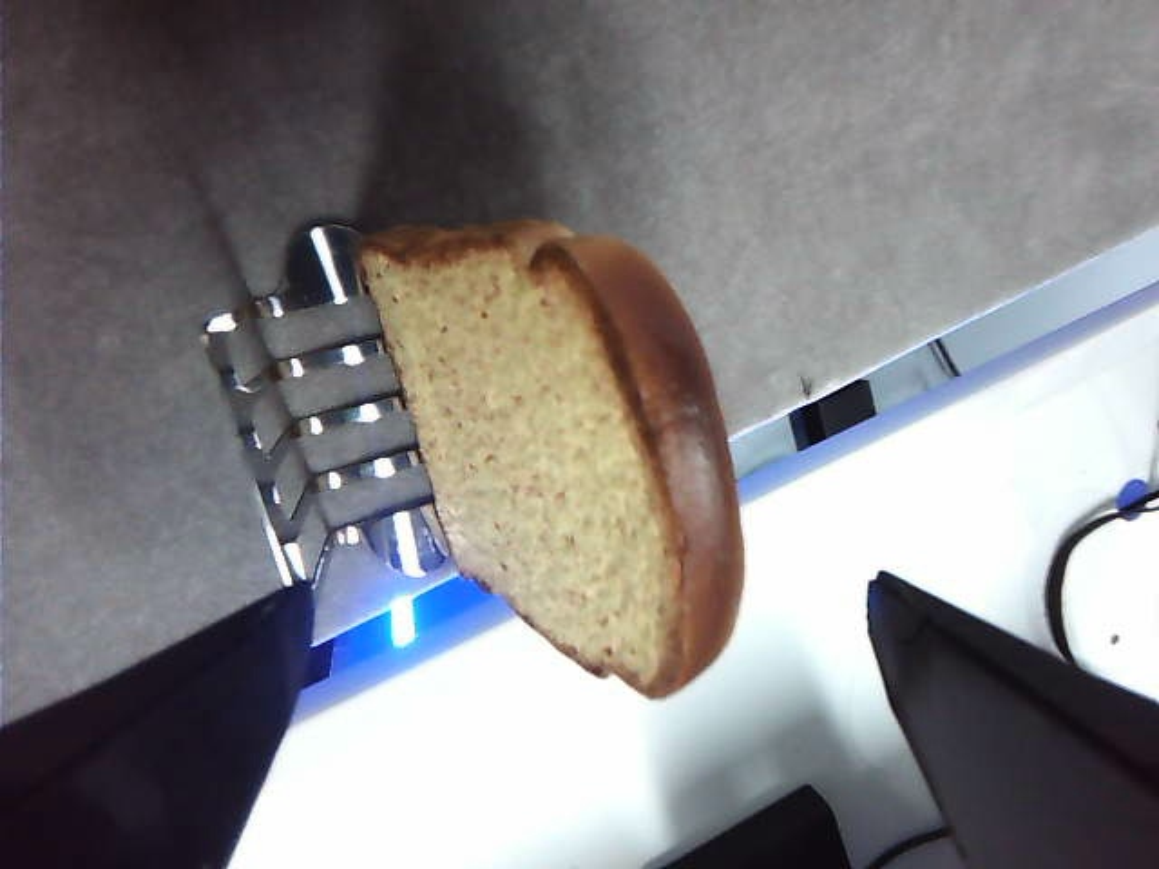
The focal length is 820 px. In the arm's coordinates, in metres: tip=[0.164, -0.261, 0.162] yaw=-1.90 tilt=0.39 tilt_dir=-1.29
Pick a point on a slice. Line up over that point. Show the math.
Slice: pixel (545, 444)
Spot straight below the gripper: (482, 491)
Gap right in the picture: about 0.006 m
Gap up in the picture: about 0.019 m
Picture right, in the arm's axes = (cos(yaw), sin(yaw)) = (cos(-1.90), sin(-1.90)) = (-0.323, -0.946)
Picture up, in the arm's axes = (-sin(yaw), cos(yaw)) = (0.946, -0.323)
Move = gap right * picture right + gap up * picture up = 0.006 * (-0.323, -0.946) + 0.019 * (0.946, -0.323) = (0.016, -0.012) m
New position = tip + move = (0.164, -0.261) + (0.016, -0.012) = (0.180, -0.273) m
Distance to move = sqrt(0.016^2 + (-0.012)^2) = 0.02000 m
Lined up already (within 0.02 m)? 0.02000 >= 0.02, so no
